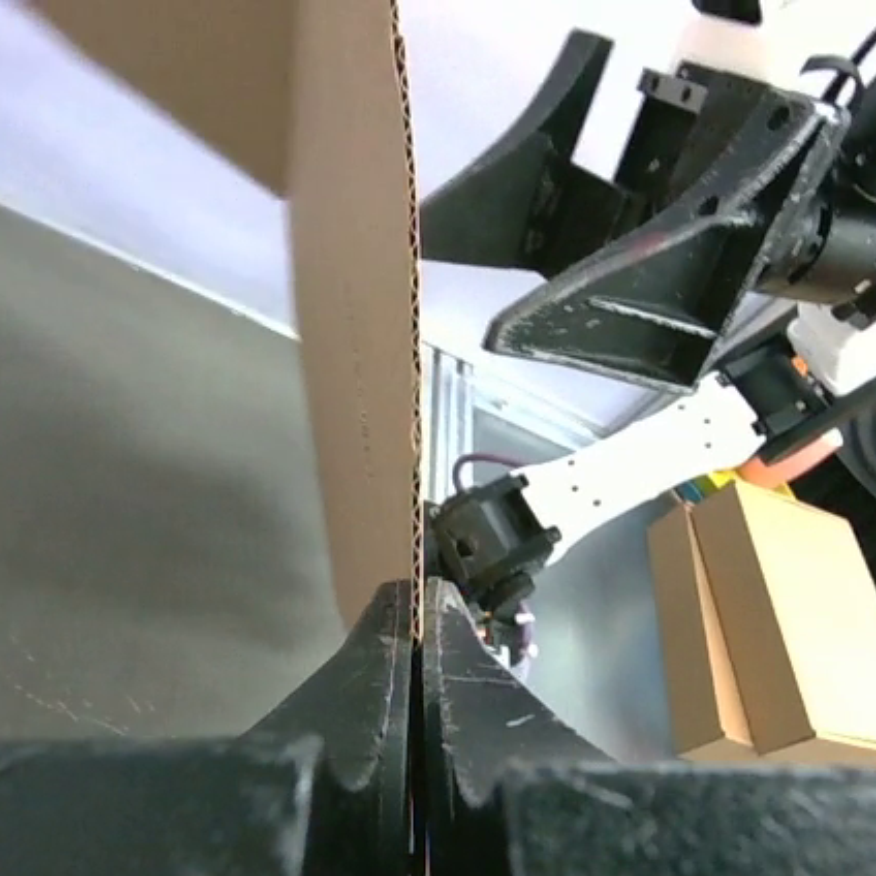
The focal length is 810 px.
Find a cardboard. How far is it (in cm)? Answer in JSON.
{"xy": [707, 722], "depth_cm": 72.7}
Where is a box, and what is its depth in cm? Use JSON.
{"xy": [827, 686], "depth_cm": 70.7}
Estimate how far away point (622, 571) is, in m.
0.86
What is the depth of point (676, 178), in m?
0.30
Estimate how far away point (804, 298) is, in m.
0.36
